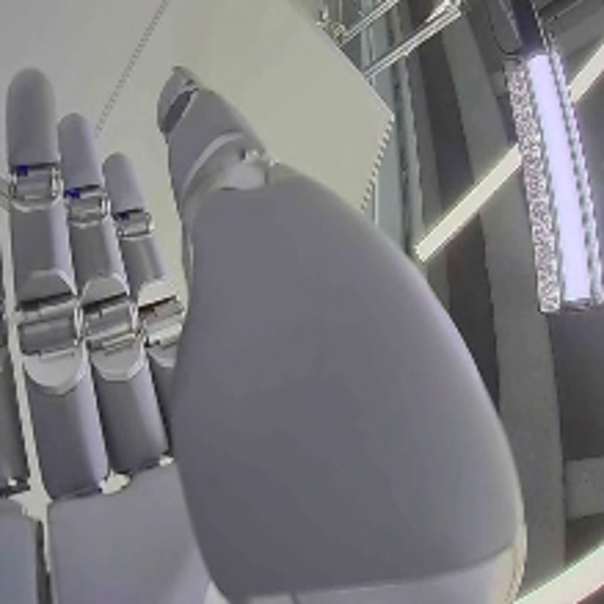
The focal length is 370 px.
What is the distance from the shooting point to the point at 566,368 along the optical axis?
1.748 metres

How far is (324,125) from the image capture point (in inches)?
53.90

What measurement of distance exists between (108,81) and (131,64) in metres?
0.084

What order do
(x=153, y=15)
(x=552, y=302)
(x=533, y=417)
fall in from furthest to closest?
(x=533, y=417) > (x=153, y=15) > (x=552, y=302)

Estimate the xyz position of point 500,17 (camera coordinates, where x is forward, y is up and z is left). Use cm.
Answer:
(256.7, 181.7, -176.2)

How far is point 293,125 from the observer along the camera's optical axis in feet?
4.280

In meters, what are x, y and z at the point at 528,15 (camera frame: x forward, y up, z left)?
(0.557, 0.407, -0.448)

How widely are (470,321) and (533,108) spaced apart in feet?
5.835

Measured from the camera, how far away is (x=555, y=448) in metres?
1.672

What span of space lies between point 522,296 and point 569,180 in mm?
1733

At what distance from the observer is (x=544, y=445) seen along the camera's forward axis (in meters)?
1.709

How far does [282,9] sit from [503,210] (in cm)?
183.2

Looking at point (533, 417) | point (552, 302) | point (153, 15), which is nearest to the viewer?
point (552, 302)

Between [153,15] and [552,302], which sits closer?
[552,302]

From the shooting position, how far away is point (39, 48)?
79.5 centimetres

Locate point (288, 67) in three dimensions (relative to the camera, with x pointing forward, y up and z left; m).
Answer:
(1.242, 0.678, 0.035)

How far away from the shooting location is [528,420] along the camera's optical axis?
1795mm

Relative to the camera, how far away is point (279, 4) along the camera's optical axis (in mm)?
1168

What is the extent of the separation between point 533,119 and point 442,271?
76.55 inches

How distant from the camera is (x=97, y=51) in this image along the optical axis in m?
0.903

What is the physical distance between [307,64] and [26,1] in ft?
3.247

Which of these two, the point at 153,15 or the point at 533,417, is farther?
the point at 533,417
